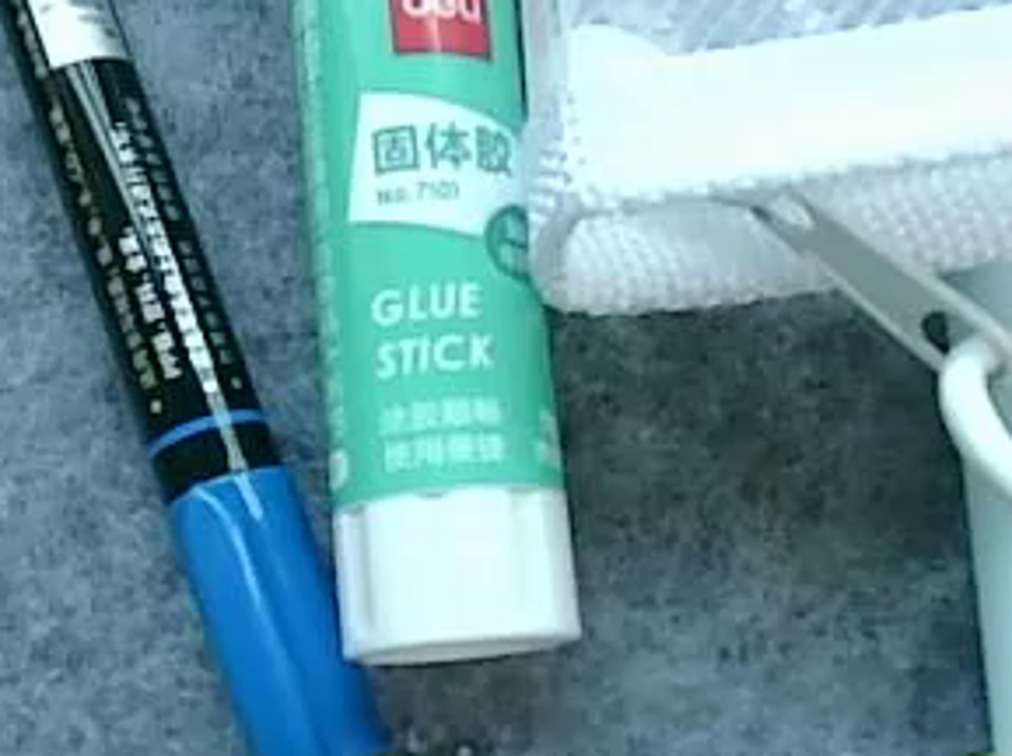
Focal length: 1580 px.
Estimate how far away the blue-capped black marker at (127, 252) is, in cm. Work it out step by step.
Real span ≈ 1.1 cm
Edge pixels: (87, 266), (193, 230)
Span in the image = √((193 − 87)² + (266 − 230)²) = 112 px
Depth = focal length × real span / span in the image = 1580 × 1.1 / 112 = 15.5 cm
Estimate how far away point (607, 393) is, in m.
0.146
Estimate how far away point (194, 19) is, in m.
0.155
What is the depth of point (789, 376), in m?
0.145
